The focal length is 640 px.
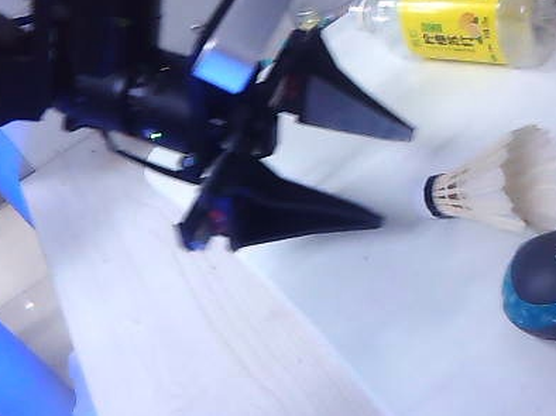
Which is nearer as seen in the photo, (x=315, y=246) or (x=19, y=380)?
(x=315, y=246)

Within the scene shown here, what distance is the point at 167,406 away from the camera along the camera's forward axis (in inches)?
17.72

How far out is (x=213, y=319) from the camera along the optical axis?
492 mm

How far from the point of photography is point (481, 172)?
13.06 inches

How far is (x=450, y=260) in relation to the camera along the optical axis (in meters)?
0.361

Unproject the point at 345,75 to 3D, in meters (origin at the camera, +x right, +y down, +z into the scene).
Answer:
(0.039, -0.077, 0.370)

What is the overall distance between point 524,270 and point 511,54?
209 millimetres

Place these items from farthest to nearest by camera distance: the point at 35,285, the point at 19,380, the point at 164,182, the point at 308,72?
the point at 35,285, the point at 19,380, the point at 164,182, the point at 308,72

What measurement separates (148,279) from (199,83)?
0.285 metres

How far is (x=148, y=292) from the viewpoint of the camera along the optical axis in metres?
0.549

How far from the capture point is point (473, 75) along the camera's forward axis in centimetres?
47.8

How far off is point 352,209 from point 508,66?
20.3cm

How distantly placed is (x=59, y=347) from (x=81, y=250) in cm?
129.8

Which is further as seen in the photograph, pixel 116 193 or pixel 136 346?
pixel 116 193

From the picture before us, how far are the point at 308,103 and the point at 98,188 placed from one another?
1.304 feet

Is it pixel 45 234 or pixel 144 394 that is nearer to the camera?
pixel 144 394

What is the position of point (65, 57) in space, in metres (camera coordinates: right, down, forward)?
(-0.115, -0.082, 0.353)

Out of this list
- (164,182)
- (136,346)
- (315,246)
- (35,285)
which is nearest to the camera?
(315,246)

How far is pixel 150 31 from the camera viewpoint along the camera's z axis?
1.154 ft

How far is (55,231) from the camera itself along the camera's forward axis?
0.683 metres

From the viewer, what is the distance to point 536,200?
36.2 centimetres

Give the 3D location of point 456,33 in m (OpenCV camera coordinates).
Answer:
(0.130, -0.128, 0.462)

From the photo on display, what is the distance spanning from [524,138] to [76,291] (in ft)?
1.384
